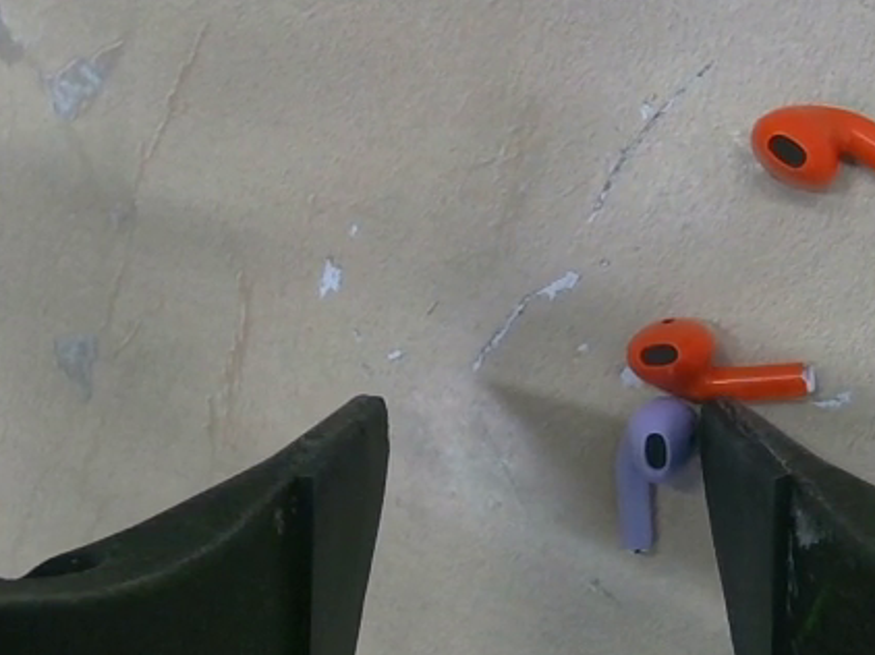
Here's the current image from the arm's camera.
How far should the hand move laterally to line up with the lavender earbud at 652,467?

Should be 0.8 inches right.

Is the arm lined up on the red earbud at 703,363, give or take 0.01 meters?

no

